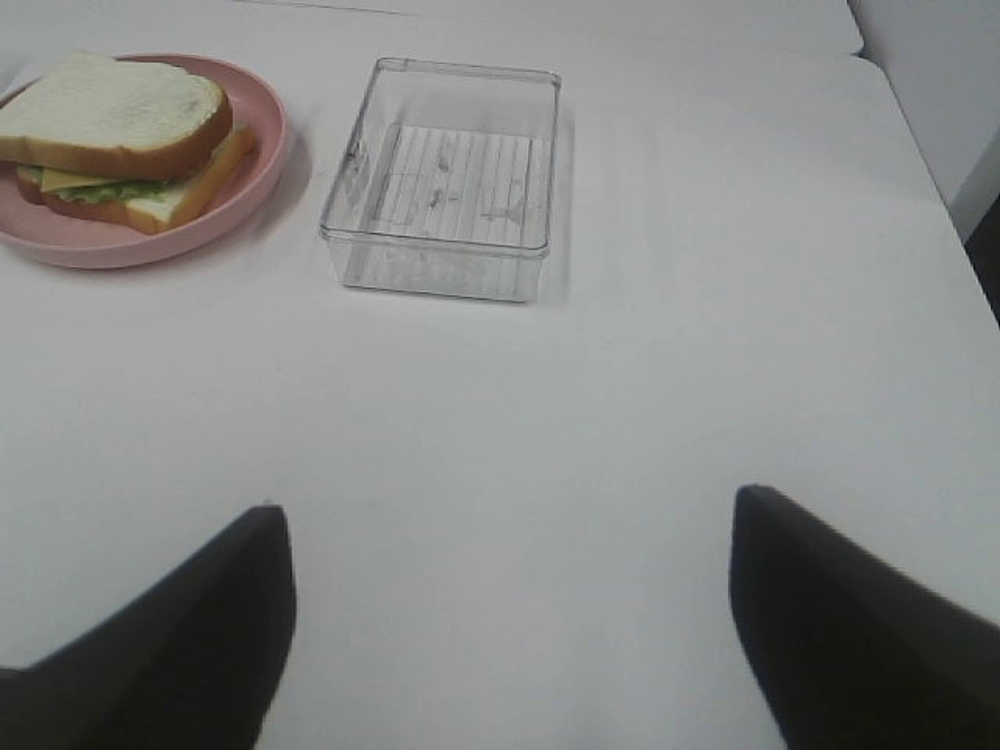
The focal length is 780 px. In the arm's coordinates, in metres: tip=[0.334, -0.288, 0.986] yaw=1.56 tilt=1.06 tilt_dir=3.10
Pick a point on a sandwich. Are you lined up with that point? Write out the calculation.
Sandwich: at (122, 141)
Where the gripper would land if lowered straight down: below the picture
Offset right in the picture ~ -0.206 m
Offset up in the picture ~ 0.341 m
Picture right, in the arm's axes = (cos(yaw), sin(yaw)) = (cos(1.56), sin(1.56)) = (0.011, 1.000)
Picture up, in the arm's axes = (-sin(yaw), cos(yaw)) = (-1.000, 0.011)
Move = offset right * picture right + offset up * picture up = -0.206 * (0.011, 1.000) + 0.341 * (-1.000, 0.011) = (-0.343, -0.202) m
Goal = tip + move = (0.334, -0.288) + (-0.343, -0.202) = (-0.009, -0.490) m
Length of the move = sqrt((-0.343)**2 + (-0.202)**2) = 0.398 m
Lined up (within 0.02 m)? 0.398 >= 0.02, so no
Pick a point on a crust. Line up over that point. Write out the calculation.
Crust: at (164, 163)
Where the gripper would land if lowered straight down: below the picture
Offset right in the picture ~ -0.183 m
Offset up in the picture ~ 0.336 m
Picture right, in the arm's axes = (cos(yaw), sin(yaw)) = (cos(1.56), sin(1.56)) = (0.011, 1.000)
Picture up, in the arm's axes = (-sin(yaw), cos(yaw)) = (-1.000, 0.011)
Move = offset right * picture right + offset up * picture up = -0.183 * (0.011, 1.000) + 0.336 * (-1.000, 0.011) = (-0.338, -0.179) m
Goal = tip + move = (0.334, -0.288) + (-0.338, -0.179) = (-0.004, -0.467) m
Length of the move = sqrt((-0.338)**2 + (-0.179)**2) = 0.382 m
Lined up to begin with (within 0.02 m)? 0.382 >= 0.02, so no
